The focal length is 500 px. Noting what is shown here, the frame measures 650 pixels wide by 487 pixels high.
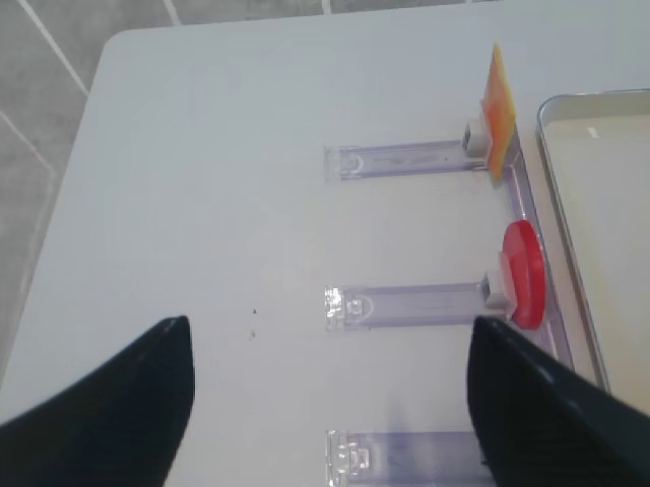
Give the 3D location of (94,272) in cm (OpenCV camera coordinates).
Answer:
(-21.3, 4.7, 46.1)

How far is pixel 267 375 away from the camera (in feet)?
1.301

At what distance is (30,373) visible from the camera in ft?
1.381

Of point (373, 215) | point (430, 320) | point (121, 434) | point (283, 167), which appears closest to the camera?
point (121, 434)

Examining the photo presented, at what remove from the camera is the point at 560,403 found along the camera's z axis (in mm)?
79

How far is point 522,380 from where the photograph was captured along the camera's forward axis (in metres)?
0.090

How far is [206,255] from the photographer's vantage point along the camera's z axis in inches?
17.95

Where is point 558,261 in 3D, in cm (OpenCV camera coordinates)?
(19.2, 3.3, 41.5)

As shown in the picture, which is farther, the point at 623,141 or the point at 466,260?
the point at 623,141

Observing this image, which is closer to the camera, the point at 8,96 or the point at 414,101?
the point at 414,101

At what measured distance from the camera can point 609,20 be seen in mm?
535

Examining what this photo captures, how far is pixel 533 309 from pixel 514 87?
26.5 cm

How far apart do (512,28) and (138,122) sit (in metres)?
0.420

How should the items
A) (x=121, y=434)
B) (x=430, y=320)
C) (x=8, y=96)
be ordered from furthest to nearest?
(x=8, y=96), (x=430, y=320), (x=121, y=434)

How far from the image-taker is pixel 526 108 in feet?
1.627

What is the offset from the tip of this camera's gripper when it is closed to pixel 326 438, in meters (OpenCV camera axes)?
(-0.001, 0.133, 0.248)

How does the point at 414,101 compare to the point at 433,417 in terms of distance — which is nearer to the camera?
the point at 433,417

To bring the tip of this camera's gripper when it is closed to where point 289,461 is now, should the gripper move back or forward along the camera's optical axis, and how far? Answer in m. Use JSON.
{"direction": "forward", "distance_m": 0.244}

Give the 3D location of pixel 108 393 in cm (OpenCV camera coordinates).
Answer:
(-3.6, 2.8, 8.2)

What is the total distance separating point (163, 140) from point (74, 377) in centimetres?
24.6

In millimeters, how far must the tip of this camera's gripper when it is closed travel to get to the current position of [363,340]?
290

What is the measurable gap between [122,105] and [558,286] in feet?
1.578

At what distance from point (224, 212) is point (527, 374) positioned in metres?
0.411

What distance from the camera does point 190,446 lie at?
377mm

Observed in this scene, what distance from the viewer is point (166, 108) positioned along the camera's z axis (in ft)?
1.811

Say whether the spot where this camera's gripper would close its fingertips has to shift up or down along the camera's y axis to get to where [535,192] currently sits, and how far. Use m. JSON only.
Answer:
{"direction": "up", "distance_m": 0.054}

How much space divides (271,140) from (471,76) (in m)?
0.219
